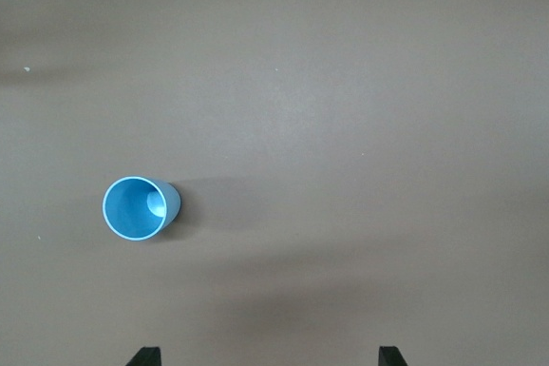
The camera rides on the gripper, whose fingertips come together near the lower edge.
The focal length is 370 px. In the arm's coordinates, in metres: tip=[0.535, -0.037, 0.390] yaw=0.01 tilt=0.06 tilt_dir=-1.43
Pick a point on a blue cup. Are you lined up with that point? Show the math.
Blue cup: at (141, 205)
Spot straight below the gripper: (285, 216)
Offset right in the picture ≈ -0.214 m
Offset up in the picture ≈ 0.023 m
Picture right, in the arm's axes = (cos(yaw), sin(yaw)) = (cos(0.01), sin(0.01)) = (1.000, 0.010)
Picture up, in the arm's axes = (-sin(yaw), cos(yaw)) = (-0.010, 1.000)
Move = offset right * picture right + offset up * picture up = -0.214 * (1.000, 0.010) + 0.023 * (-0.010, 1.000) = (-0.214, 0.021) m
Goal = tip + move = (0.535, -0.037) + (-0.214, 0.021) = (0.321, -0.016) m
Distance to move = sqrt((-0.214)^2 + 0.021^2) = 0.215 m
Lined up (within 0.02 m)? 0.215 >= 0.02, so no
